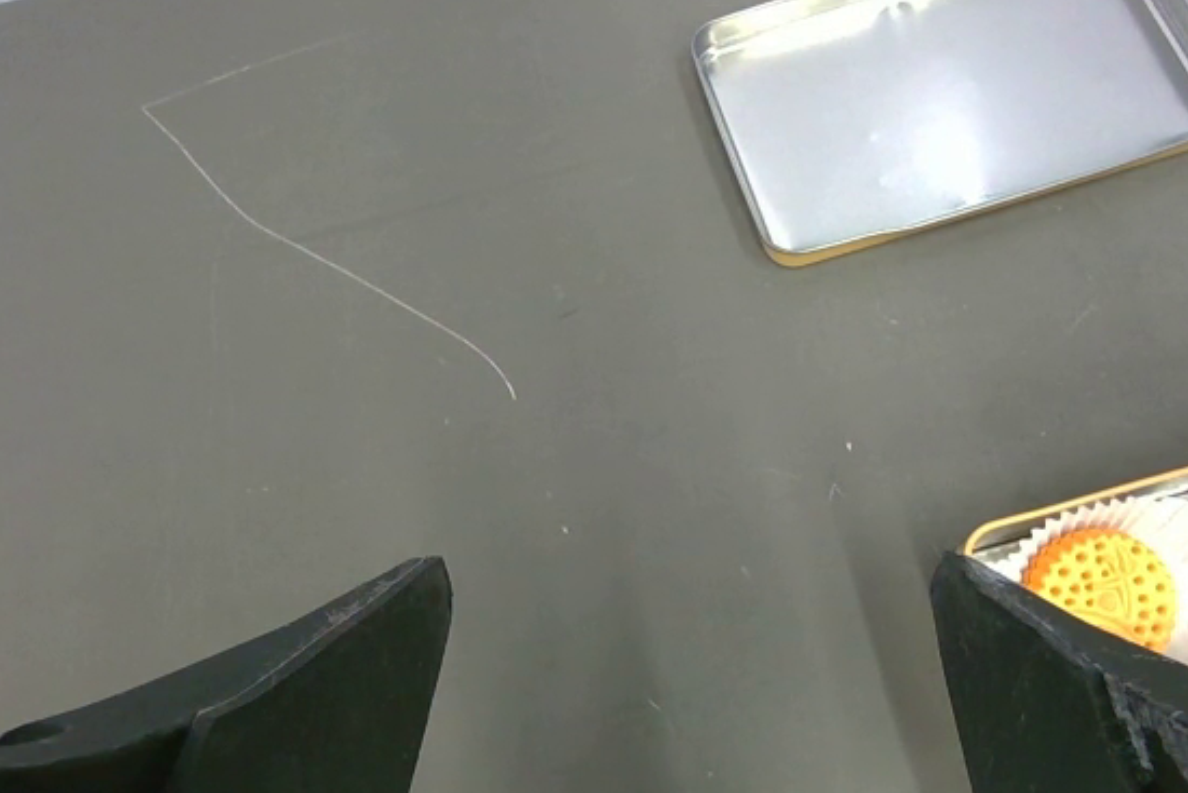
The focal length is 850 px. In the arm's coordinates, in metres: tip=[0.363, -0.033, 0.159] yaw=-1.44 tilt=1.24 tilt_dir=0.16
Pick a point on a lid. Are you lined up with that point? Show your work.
Lid: at (975, 89)
Where the gripper would land if it went straight down: (732, 682)
Gap right in the picture ≈ 0.103 m
Gap up in the picture ≈ 0.234 m
Picture right, in the arm's axes = (cos(yaw), sin(yaw)) = (cos(-1.44), sin(-1.44)) = (0.130, -0.991)
Picture up, in the arm's axes = (-sin(yaw), cos(yaw)) = (0.991, 0.130)
Move = gap right × picture right + gap up × picture up = 0.103 × (0.130, -0.991) + 0.234 × (0.991, 0.130) = (0.245, -0.072) m
New position = tip + move = (0.363, -0.033) + (0.245, -0.072) = (0.608, -0.105) m
Length of the move = √(0.245² + (-0.072)²) = 0.255 m
Lined up (within 0.02 m)? 0.255 ≥ 0.02, so no
